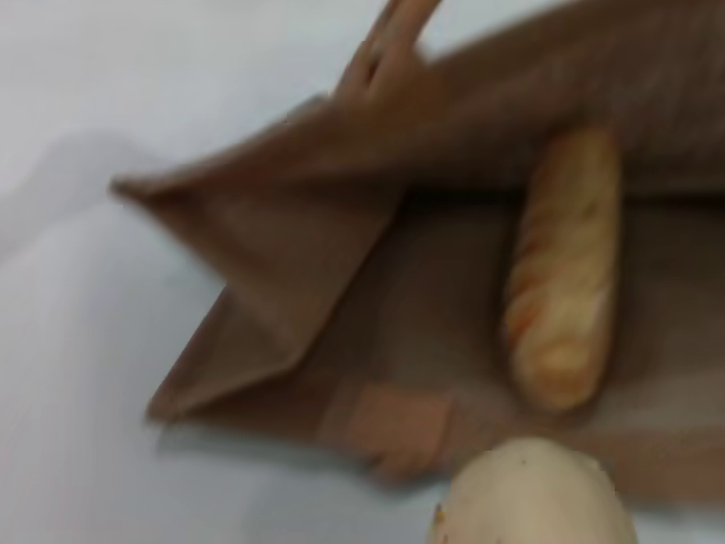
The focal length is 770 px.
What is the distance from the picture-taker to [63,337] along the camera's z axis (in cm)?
31.5

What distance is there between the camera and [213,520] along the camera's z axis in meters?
0.254

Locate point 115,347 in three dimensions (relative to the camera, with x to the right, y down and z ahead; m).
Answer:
(-0.097, 0.030, 0.308)

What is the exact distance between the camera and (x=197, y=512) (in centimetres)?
25.6

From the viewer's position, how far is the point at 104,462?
274 mm

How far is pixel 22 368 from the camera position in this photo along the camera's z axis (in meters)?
0.307

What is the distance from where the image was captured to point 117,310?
32.2 cm

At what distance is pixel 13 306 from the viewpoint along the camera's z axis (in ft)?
1.083

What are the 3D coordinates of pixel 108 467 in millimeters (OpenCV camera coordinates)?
(-88, 68, 272)

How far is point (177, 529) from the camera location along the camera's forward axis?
0.831 ft

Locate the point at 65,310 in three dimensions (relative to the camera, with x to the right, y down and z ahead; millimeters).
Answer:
(-122, 16, 325)

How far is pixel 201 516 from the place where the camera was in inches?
10.04
